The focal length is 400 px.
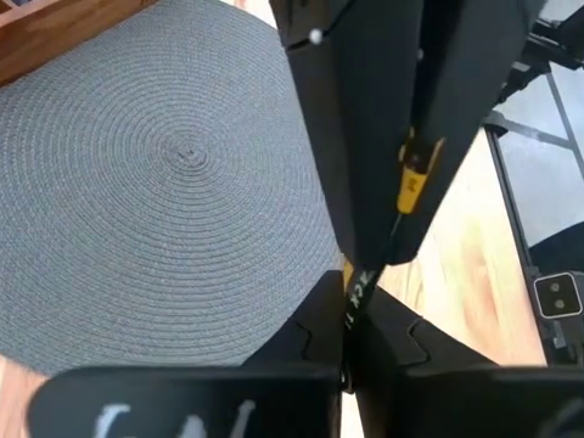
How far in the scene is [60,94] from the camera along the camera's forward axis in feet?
1.02

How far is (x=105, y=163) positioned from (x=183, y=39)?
0.15 m

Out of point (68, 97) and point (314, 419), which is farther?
point (68, 97)

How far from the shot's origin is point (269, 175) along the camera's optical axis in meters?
0.35

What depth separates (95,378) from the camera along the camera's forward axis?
35 millimetres

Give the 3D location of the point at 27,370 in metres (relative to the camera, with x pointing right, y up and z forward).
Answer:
(-0.158, -0.090, 0.239)

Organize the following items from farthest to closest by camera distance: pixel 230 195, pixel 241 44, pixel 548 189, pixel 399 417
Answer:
1. pixel 548 189
2. pixel 241 44
3. pixel 230 195
4. pixel 399 417

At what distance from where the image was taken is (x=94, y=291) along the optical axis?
0.878ft

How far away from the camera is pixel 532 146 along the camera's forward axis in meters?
1.98

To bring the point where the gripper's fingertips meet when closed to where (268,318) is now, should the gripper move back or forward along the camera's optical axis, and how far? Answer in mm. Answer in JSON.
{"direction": "forward", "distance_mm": 196}

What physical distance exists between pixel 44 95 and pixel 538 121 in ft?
7.89

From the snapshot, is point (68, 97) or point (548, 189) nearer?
point (68, 97)

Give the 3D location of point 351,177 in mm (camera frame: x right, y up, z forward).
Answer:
(10, 7, 67)

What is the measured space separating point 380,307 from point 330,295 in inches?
0.46

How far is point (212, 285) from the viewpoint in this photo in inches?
11.74

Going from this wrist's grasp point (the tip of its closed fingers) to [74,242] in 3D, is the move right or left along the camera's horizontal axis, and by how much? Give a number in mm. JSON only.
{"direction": "left", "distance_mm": 163}

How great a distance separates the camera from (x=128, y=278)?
27.9cm

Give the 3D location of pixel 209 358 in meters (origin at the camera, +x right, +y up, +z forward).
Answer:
(-0.057, -0.098, 0.278)

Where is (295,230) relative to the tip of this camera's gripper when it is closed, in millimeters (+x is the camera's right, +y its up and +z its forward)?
(-12, 10, 234)

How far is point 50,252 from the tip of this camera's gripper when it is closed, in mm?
236

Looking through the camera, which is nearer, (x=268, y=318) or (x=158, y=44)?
(x=268, y=318)

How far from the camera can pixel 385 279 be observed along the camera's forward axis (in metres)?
0.36

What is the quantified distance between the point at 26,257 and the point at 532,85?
262.8 centimetres

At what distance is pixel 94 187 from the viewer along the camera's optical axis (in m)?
0.29

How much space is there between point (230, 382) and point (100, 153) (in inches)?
12.22

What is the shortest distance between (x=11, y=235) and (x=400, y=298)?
30.6 cm

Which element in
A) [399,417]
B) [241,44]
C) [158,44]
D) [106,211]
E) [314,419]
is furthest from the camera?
[241,44]
